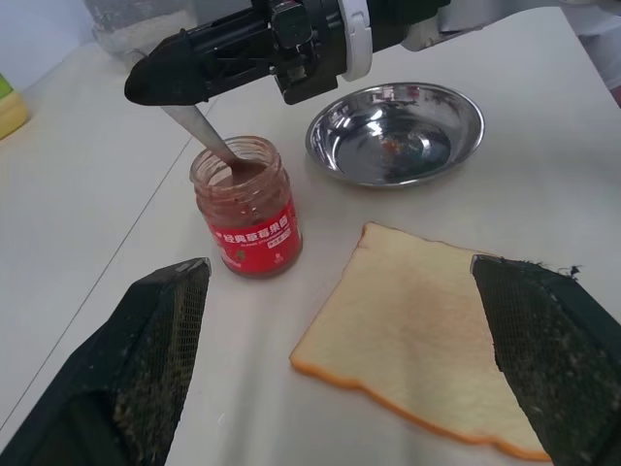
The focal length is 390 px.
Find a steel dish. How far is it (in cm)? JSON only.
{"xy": [396, 133], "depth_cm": 32.8}
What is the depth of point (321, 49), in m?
0.174
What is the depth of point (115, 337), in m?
0.063
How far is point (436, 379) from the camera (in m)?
0.186
